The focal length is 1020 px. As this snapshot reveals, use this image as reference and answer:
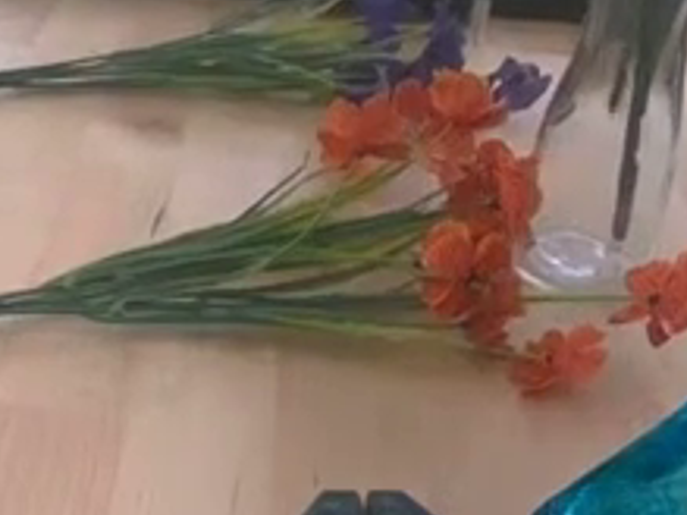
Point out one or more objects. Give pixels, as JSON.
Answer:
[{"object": "clear glass vase", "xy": [644, 76]}]

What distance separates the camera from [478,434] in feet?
1.080

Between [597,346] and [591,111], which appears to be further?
[591,111]

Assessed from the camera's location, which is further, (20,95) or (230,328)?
(20,95)

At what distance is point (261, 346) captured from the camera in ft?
1.168

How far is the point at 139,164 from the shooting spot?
18.10 inches

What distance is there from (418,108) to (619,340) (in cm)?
11.8

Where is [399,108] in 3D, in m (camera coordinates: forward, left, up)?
(0.409, -0.021, 0.057)

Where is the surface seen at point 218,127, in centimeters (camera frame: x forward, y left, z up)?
(50.1, 6.2, 6.2)

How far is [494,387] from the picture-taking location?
1.152 feet

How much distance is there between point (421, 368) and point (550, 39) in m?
0.351

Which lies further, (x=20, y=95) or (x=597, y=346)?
(x=20, y=95)

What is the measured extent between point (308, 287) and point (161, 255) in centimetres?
5.6

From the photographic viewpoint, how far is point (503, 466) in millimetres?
319

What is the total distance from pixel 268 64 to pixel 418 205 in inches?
7.08

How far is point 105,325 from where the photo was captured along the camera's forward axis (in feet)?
1.170

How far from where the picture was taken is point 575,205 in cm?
42.4

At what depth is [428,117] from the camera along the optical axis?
0.408 meters
